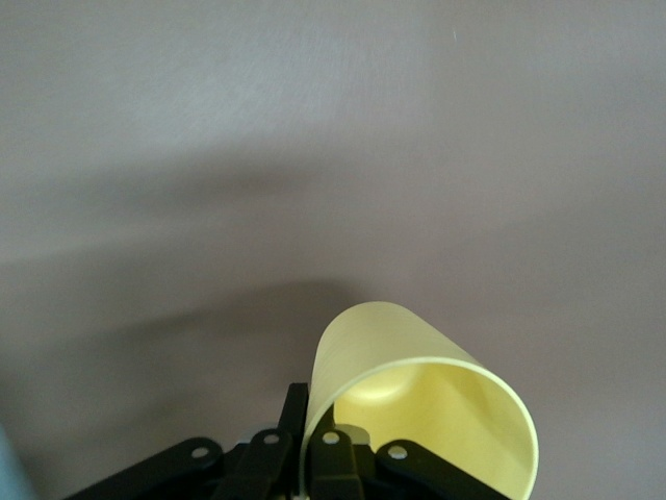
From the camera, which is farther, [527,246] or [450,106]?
[527,246]

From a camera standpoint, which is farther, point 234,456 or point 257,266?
point 257,266

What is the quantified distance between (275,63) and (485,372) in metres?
0.184

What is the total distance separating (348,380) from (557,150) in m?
0.228

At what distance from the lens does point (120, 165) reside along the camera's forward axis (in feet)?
0.699

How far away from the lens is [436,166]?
0.820ft

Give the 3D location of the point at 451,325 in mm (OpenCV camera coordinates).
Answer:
(81, 50, 286)

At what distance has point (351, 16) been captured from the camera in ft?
0.717

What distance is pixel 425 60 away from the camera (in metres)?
0.232

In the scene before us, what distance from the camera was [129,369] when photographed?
245mm

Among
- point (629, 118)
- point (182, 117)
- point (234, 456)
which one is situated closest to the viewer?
point (234, 456)

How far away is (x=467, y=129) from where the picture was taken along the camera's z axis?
0.814 ft

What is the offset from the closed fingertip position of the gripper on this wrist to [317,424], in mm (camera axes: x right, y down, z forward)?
(5, -8, -37)

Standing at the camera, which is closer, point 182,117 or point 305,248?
point 182,117

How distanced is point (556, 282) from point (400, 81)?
0.182 metres

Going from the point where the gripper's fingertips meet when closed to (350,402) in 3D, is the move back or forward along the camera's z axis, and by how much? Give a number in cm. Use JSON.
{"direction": "forward", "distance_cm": 4.8}

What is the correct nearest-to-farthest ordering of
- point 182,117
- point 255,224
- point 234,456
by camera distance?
point 234,456 → point 182,117 → point 255,224

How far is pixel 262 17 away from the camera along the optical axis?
0.209m

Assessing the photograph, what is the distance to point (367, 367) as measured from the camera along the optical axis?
12.4 centimetres

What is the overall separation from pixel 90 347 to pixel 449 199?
23.6 centimetres

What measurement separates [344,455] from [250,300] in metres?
0.154

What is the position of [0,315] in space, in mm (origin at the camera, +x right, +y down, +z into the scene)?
(-185, 33, 220)

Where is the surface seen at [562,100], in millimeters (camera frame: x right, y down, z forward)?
(145, -99, 256)

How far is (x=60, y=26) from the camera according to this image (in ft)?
0.626

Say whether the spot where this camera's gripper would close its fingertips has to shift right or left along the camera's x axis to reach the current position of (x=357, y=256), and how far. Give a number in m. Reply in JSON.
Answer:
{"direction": "right", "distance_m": 0.024}

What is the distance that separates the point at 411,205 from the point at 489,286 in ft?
0.279

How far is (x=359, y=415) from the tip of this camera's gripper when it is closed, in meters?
0.053
